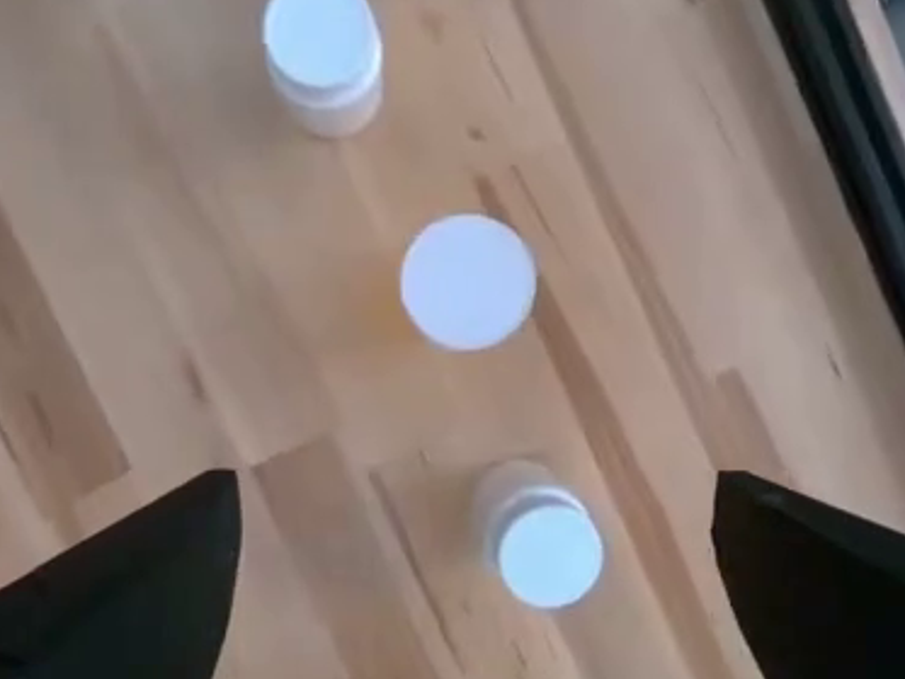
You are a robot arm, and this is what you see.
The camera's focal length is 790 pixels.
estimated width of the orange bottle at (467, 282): 0.044 metres
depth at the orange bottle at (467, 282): 0.261 metres
